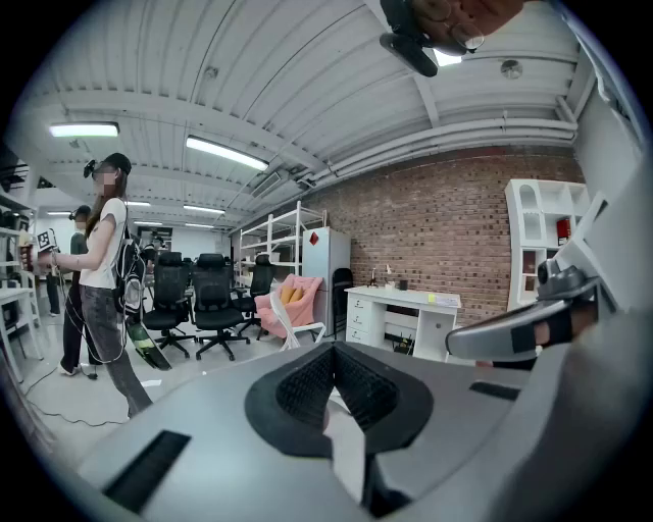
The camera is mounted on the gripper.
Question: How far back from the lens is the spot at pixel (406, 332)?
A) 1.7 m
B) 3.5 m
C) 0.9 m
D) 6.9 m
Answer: A

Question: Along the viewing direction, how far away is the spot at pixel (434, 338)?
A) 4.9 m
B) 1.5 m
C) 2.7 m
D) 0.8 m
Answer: B

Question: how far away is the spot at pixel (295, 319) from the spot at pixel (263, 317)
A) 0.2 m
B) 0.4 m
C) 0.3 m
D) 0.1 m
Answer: B

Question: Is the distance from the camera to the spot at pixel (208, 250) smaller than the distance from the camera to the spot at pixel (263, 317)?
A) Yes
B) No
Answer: B

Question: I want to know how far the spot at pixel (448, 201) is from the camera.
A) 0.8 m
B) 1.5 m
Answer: B

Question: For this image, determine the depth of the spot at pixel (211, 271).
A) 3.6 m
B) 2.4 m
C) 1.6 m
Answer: C

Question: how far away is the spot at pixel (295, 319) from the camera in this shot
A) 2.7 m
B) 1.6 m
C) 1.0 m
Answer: B

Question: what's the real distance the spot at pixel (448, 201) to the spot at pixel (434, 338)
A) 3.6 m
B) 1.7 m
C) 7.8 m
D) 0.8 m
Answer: B

